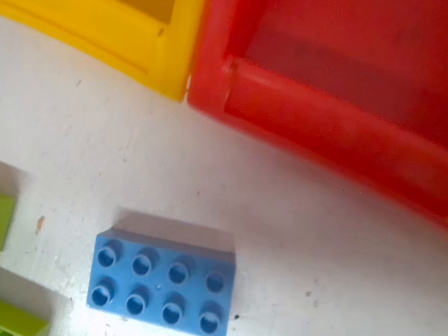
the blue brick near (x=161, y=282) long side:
6.4 centimeters
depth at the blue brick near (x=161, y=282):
15.8 centimeters
